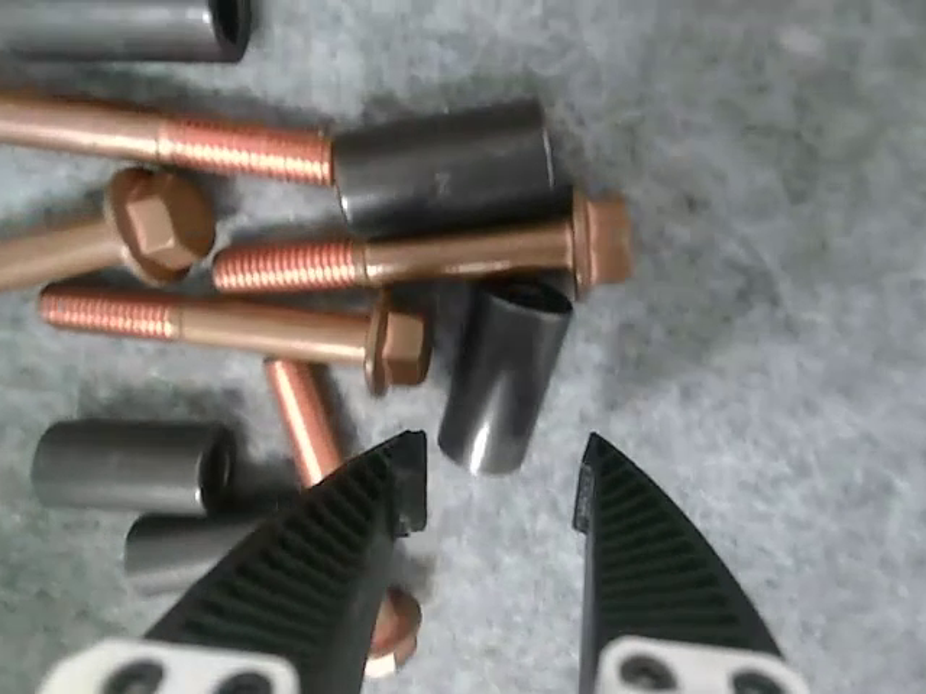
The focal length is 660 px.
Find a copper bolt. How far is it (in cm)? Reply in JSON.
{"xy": [155, 224], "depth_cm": 11.8}
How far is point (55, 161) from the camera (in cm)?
12.5
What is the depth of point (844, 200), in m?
0.121
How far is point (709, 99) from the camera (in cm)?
11.6
